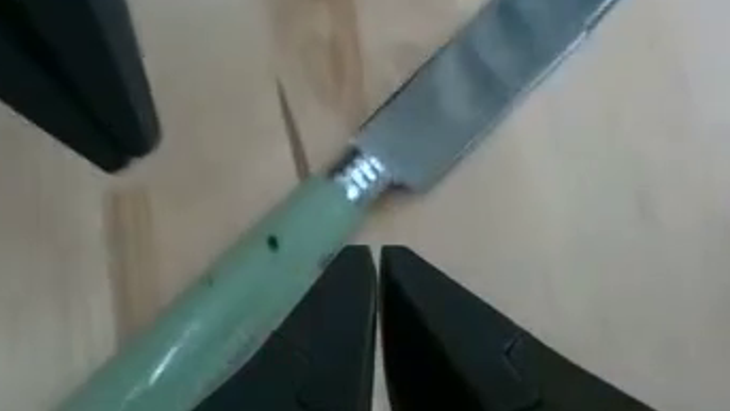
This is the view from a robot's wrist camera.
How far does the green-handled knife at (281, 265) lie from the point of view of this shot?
It's about 0.135 meters away.

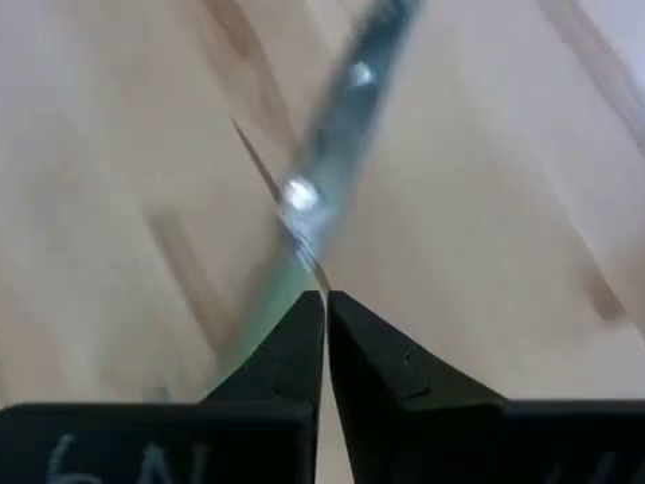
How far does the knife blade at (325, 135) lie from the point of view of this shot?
It's about 0.155 meters away.

